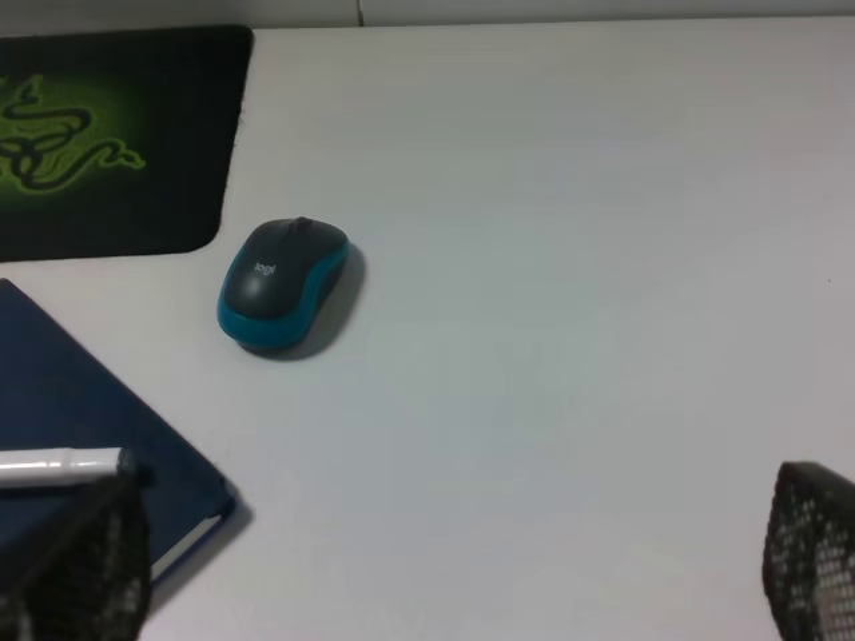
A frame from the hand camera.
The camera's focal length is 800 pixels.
After rotating the picture a whole turn, is the notebook on the right or left of the mouse? -> left
In this photo, which way should my eyes move to go from the notebook to the mouse, right or left? -> right
In image coordinates where y increases downward, which object has the bigger y value: the notebook or the mouse? -> the notebook
For a loop over y counting up from 0 in top-left-origin pixel coordinates, which is reached first, the notebook or the mouse? -> the mouse
